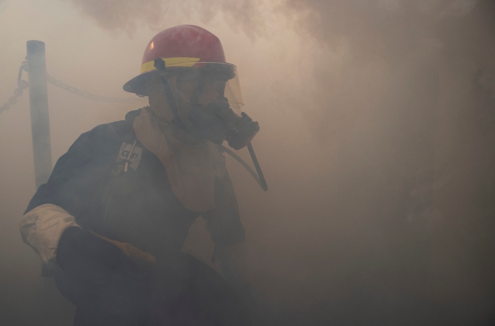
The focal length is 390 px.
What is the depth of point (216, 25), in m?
1.260
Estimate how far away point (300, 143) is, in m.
1.356
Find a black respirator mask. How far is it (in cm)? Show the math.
Location: (212, 118)
Endpoints: (154, 65), (250, 140)
Size in the image = sqrt((250 - 154)^2 + (140 - 65)^2) = 122 px
Real size: about 35.7 cm
Depth = focal length * real size / size in the image = 390 * 35.7 / 122 = 114.1 cm
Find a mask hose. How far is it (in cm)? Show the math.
Location: (248, 167)
Endpoints: (222, 145), (268, 189)
Size in the image = sqrt((268 - 222)^2 + (189 - 145)^2) = 64 px
Real size: about 20.7 cm
Depth = focal length * real size / size in the image = 390 * 20.7 / 64 = 126.1 cm
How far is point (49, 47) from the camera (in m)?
1.149
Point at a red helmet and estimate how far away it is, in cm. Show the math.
Location: (180, 54)
Endpoints: (124, 84), (222, 47)
Size in the image = sqrt((222 - 124)^2 + (84 - 47)^2) = 105 px
Real size: about 30.6 cm
Depth = focal length * real size / size in the image = 390 * 30.6 / 105 = 113.7 cm
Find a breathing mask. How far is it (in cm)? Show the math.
Location: (208, 102)
Endpoints: (157, 59), (249, 141)
Size in the image = sqrt((249 - 157)^2 + (141 - 59)^2) = 123 px
Real size: about 36.1 cm
Depth = focal length * real size / size in the image = 390 * 36.1 / 123 = 114.5 cm
